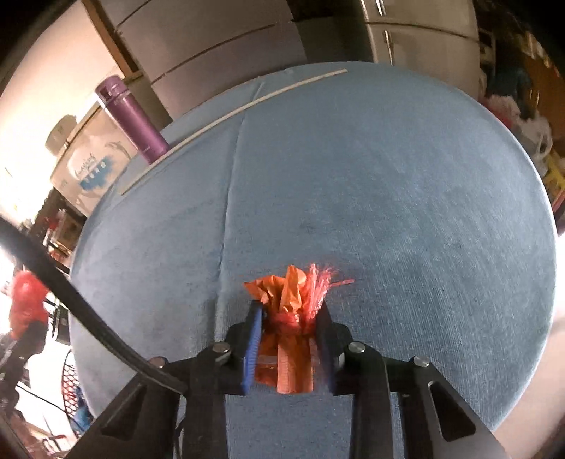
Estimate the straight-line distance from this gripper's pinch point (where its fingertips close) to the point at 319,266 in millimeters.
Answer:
38

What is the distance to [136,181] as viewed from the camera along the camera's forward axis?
350 millimetres

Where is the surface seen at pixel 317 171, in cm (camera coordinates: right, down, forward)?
(3.1, -7.5, 19.8)

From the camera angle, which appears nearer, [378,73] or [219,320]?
[219,320]

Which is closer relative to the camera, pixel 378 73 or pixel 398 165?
pixel 398 165

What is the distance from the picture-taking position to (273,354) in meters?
0.107

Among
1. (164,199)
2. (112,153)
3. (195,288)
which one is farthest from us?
(112,153)

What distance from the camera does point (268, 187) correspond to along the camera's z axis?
0.205 m

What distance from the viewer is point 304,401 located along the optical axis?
4.16 inches

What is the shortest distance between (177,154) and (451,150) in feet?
1.385

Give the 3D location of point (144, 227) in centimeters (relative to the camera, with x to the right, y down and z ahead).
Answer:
(-19.0, -2.9, 24.6)

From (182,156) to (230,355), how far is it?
1.162ft

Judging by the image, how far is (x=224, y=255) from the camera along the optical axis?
0.178 m

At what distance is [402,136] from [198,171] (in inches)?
10.36

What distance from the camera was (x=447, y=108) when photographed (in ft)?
0.681

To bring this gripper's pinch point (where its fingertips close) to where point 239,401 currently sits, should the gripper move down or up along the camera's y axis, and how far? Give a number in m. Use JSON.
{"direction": "down", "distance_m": 0.063}

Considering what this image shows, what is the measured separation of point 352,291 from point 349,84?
0.380 metres

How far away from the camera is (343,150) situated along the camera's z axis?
0.205m

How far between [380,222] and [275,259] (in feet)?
0.274

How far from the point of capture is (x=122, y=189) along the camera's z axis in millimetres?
371

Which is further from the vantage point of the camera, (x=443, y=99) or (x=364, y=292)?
(x=443, y=99)

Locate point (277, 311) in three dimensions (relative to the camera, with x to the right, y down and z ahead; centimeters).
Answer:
(-0.5, 3.3, 11.3)

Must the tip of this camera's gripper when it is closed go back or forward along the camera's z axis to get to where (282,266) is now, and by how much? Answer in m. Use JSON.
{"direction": "forward", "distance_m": 0.028}

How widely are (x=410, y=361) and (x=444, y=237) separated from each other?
0.343 feet

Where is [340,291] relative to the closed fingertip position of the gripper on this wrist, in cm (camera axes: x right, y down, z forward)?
(3.4, -0.9, 0.6)

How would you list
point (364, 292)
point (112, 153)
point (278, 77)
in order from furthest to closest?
point (112, 153) → point (278, 77) → point (364, 292)

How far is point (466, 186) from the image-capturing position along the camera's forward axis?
142 millimetres
